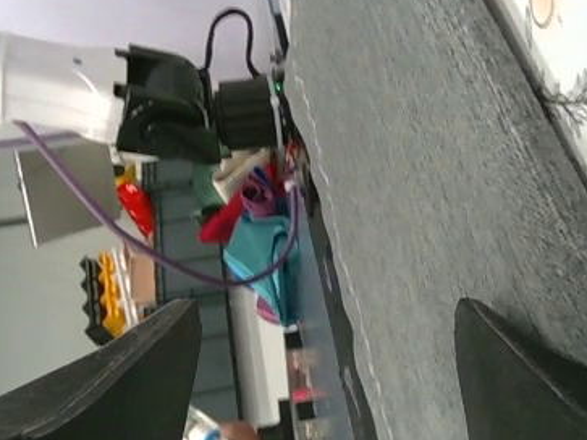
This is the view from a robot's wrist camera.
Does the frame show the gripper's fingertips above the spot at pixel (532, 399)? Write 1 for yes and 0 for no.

1

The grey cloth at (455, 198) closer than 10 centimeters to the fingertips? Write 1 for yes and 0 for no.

1

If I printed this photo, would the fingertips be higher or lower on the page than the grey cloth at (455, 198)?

lower

